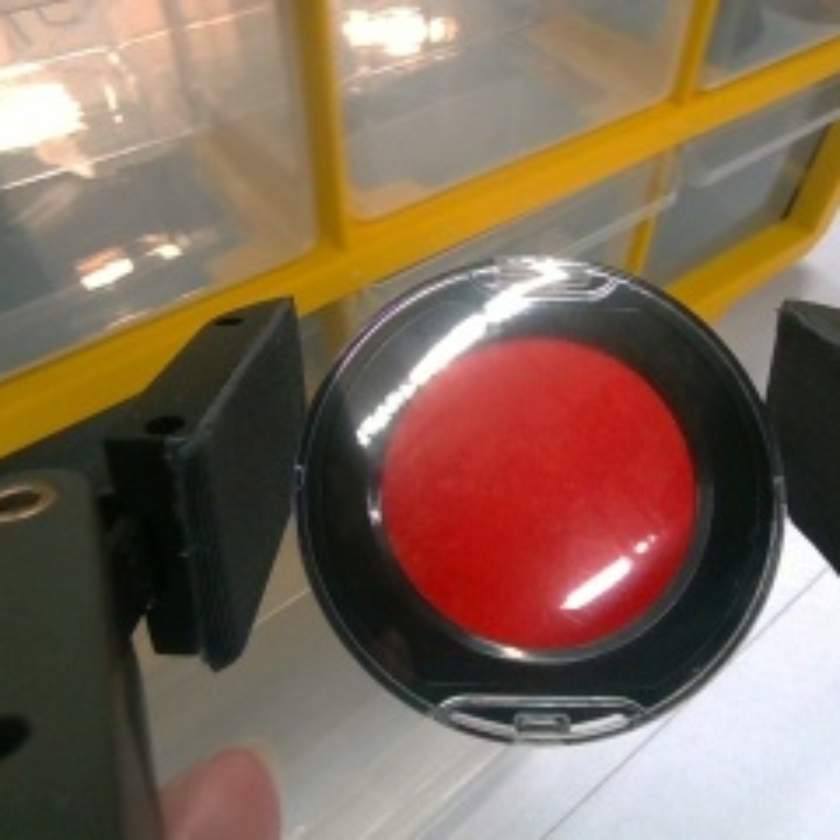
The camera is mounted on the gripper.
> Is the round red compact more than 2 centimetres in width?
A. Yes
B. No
A
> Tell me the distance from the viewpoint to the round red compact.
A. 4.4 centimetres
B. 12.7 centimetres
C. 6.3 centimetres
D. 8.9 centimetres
D
